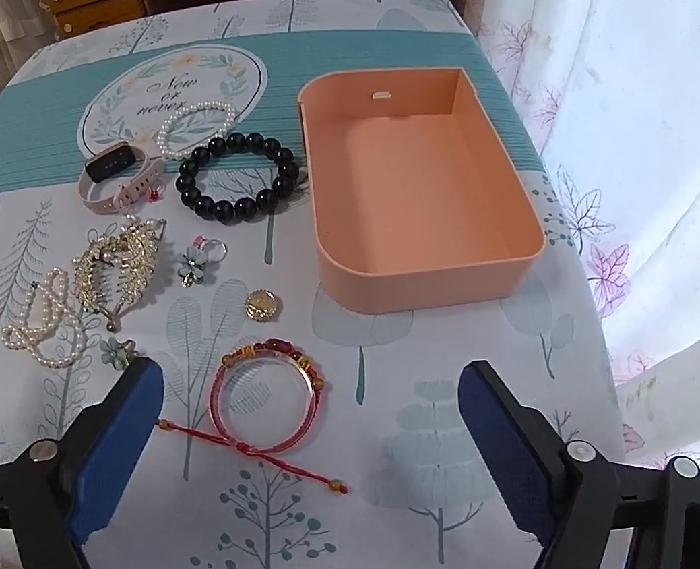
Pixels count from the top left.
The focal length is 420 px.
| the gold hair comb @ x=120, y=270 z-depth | 25.7 cm |
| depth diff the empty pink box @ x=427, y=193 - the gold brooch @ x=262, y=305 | 4.7 cm |
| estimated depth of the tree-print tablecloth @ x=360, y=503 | 19.3 cm |
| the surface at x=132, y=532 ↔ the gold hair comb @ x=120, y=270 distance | 17.5 cm |
